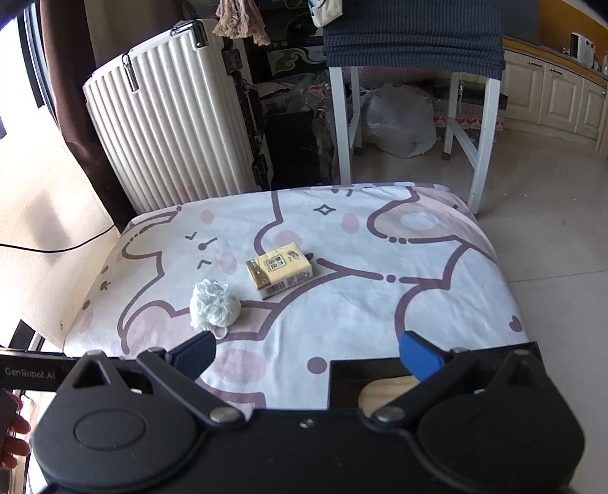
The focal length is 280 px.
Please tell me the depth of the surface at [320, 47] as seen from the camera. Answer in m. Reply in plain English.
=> The range from the camera to the surface at [320, 47] is 0.889m.
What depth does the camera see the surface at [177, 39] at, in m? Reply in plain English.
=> Relative to the camera, the surface at [177, 39] sits at a depth of 0.340m.
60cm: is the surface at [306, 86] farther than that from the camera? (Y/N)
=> Y
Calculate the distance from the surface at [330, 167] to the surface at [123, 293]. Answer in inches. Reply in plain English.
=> The actual distance between the surface at [330, 167] and the surface at [123, 293] is close to 25.5in.
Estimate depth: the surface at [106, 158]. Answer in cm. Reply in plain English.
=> In camera coordinates, the surface at [106, 158] has a depth of 52.7cm.
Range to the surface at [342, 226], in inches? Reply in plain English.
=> The distance between the lens and the surface at [342, 226] is 17.5in.
